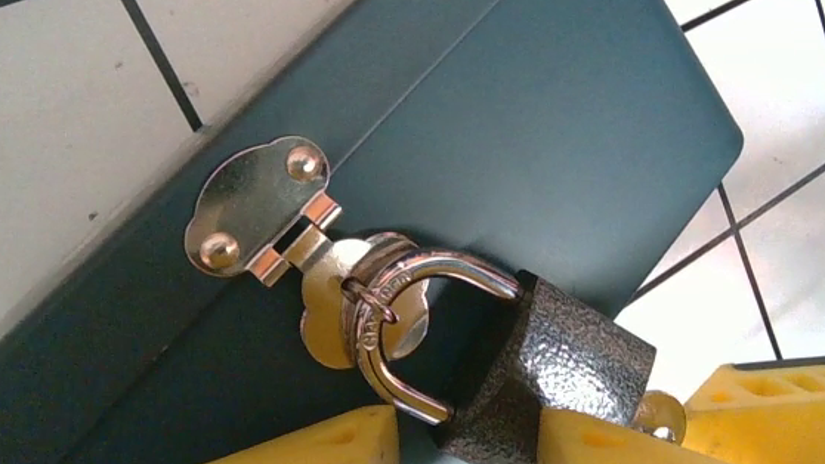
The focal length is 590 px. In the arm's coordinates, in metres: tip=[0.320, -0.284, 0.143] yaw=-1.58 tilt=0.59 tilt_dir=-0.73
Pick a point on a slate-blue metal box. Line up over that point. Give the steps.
Slate-blue metal box: at (552, 117)
Going straight down, the gripper lands at: (468, 436)
Error right in the image ≈ 0.019 m
Error up in the image ≈ 0.052 m
Image right, in the arm's axes = (cos(yaw), sin(yaw)) = (cos(-1.58), sin(-1.58)) = (-0.009, -1.000)
Image up, in the arm's axes = (-sin(yaw), cos(yaw)) = (1.000, -0.009)
Move = error right × image right + error up × image up = 0.019 × (-0.009, -1.000) + 0.052 × (1.000, -0.009) = (0.052, -0.019) m
New position = tip + move = (0.320, -0.284) + (0.052, -0.019) = (0.372, -0.303) m
Distance to move = √(0.052² + (-0.019)²) = 0.055 m
Lined up before the move (within 0.02 m)? 0.055 ≥ 0.02, so no
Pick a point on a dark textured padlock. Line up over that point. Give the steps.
Dark textured padlock: at (559, 376)
Going straight down, the gripper lands at: (468, 436)
Error right in the image ≈ 0.014 m
Error up in the image ≈ 0.010 m
Image right, in the arm's axes = (cos(yaw), sin(yaw)) = (cos(-1.58), sin(-1.58)) = (-0.009, -1.000)
Image up, in the arm's axes = (-sin(yaw), cos(yaw)) = (1.000, -0.009)
Move = error right × image right + error up × image up = 0.014 × (-0.009, -1.000) + 0.010 × (1.000, -0.009) = (0.010, -0.014) m
New position = tip + move = (0.320, -0.284) + (0.010, -0.014) = (0.330, -0.298) m
Distance to move = √(0.010² + (-0.014)²) = 0.017 m
Lined up before the move (within 0.02 m)? 0.017 < 0.02, so yes
